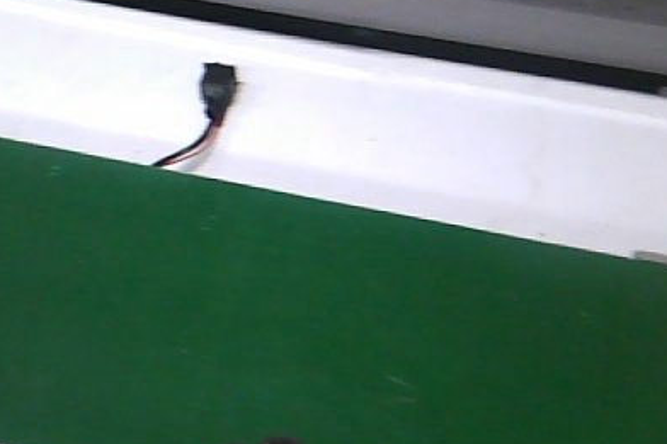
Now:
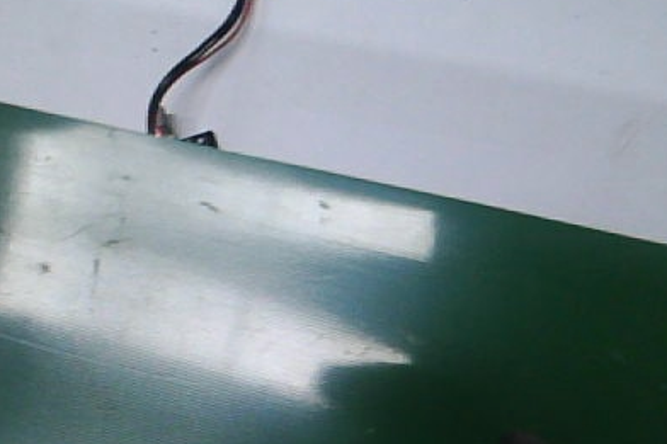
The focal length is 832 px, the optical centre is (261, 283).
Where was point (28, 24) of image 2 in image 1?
[39, 144]
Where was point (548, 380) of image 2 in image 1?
[434, 330]
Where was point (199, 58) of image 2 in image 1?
[172, 162]
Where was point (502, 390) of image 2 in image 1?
[399, 338]
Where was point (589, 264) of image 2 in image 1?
[461, 252]
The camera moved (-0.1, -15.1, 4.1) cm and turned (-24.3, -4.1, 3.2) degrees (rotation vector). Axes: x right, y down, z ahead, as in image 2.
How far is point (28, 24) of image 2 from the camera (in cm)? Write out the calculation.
In image 1: (39, 144)
Lens distortion: small
Without the rotation = (39, 144) rotated by (24.3, 4.1, -3.2) degrees = (49, -252)
Parallax in y = -252 − 24 = -276 px
Pixels from centre = -252 − 283 = -535 px
Depth = (focal length × move down − pixels from centre × move ahead) ÷ parallax = (832 × (-15.1) − (-535) × 4.1) ÷ (-276) = (-12563.2 − (-2193.5)) ÷ (-276) = -10369.7 ÷ (-276) = 37.6 cm
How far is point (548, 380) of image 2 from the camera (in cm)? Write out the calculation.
In image 1: (434, 330)
Lens distortion: small
Without the rotation = (434, 330) rotated by (24.3, 4.1, -3.2) degrees = (505, -53)
Parallax in y = -53 − 380 = -433 px
Pixels from centre = -53 − 283 = -336 px
Depth = (focal length × move down − pixels from centre × move ahead) ÷ parallax = (832 × (-15.1) − (-336) × 4.1) ÷ (-433) = (-12563.2 − (-1377.6)) ÷ (-433) = -11185.6 ÷ (-433) = 25.8 cm
